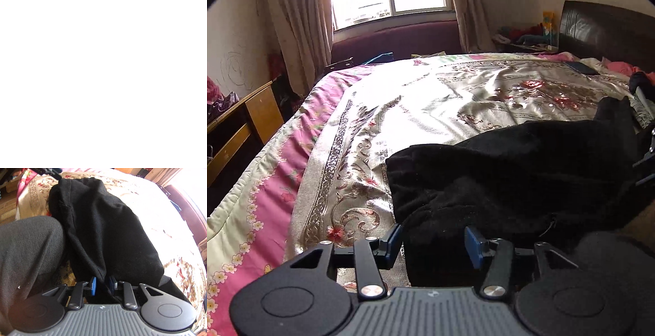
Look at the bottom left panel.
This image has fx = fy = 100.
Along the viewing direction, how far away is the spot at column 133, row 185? approx. 0.485 m
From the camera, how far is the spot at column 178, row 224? approx. 0.559 m
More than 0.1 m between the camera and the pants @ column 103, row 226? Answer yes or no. yes
